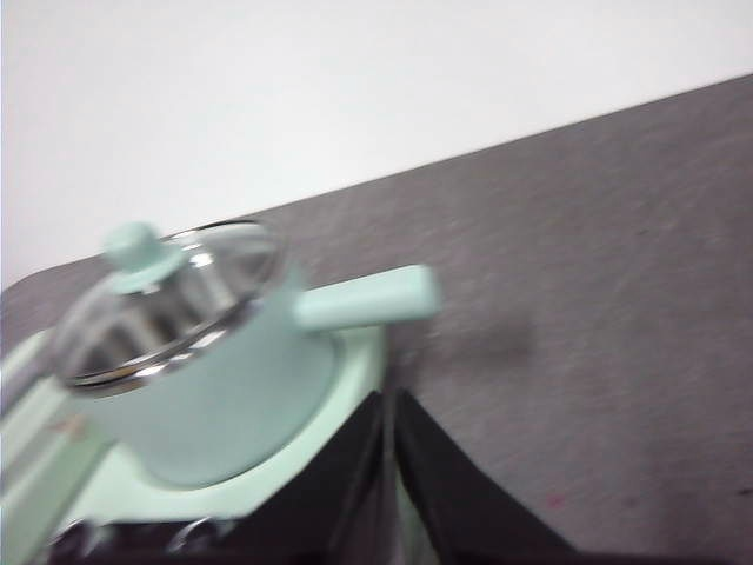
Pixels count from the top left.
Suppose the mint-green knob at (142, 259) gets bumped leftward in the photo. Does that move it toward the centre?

no

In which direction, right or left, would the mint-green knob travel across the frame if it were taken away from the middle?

left

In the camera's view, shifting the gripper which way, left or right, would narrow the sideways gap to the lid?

left

